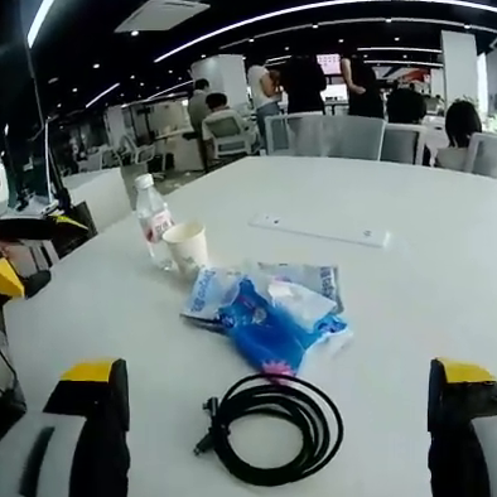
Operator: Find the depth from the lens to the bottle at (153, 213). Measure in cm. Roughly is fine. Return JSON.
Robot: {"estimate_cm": 43}
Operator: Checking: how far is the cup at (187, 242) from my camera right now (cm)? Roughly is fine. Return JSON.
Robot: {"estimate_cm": 40}
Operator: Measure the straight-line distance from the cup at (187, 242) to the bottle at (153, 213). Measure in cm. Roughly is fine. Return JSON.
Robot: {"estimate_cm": 9}
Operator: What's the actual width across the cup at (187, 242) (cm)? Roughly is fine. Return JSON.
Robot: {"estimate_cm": 6}
